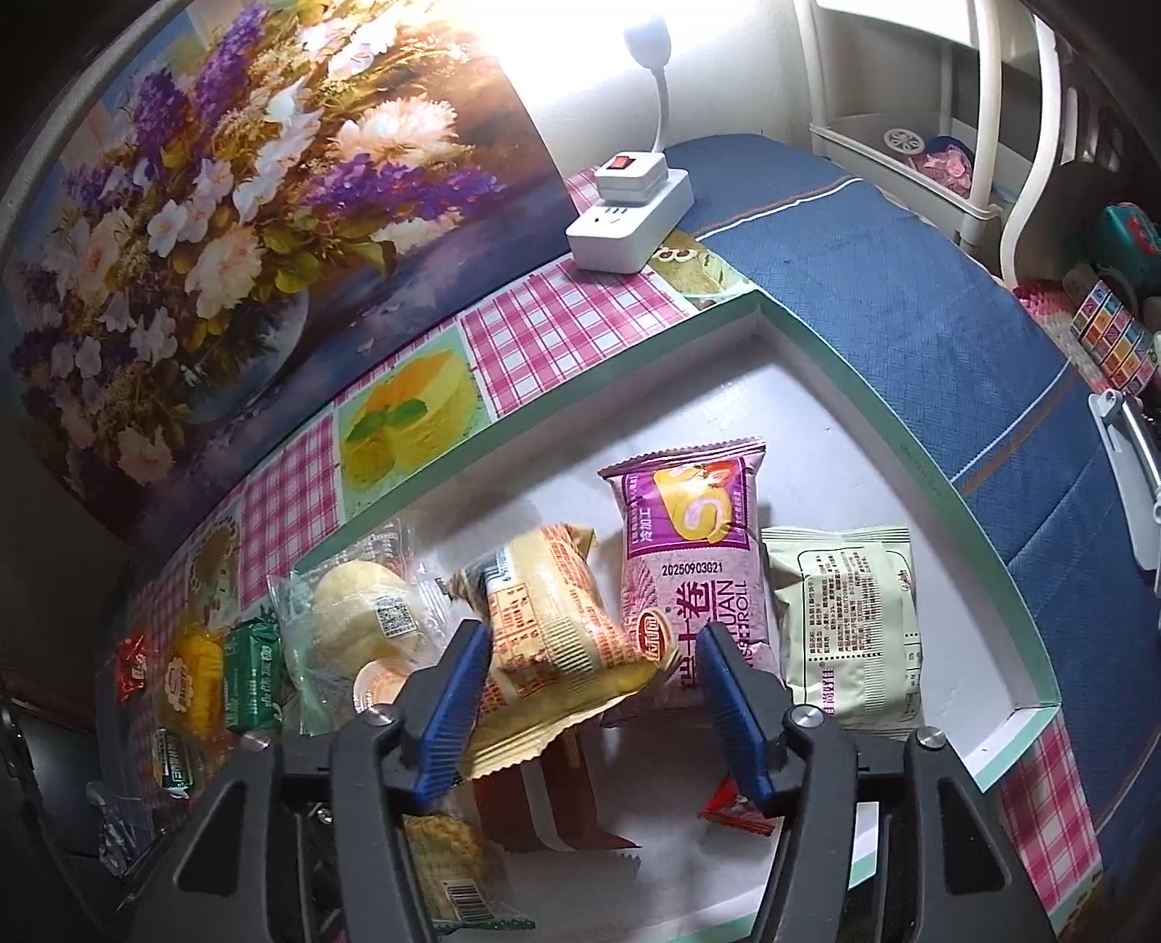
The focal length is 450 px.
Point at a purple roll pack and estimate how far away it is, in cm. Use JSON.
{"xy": [690, 566], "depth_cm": 13.7}
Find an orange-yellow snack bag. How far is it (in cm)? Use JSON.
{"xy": [552, 639], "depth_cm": 11.6}
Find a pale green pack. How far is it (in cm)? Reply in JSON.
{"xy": [850, 632], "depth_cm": 12.9}
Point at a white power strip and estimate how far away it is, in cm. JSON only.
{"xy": [628, 211], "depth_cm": 24.3}
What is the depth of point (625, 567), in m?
0.150
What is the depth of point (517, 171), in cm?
23.6
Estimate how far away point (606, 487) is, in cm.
20.1
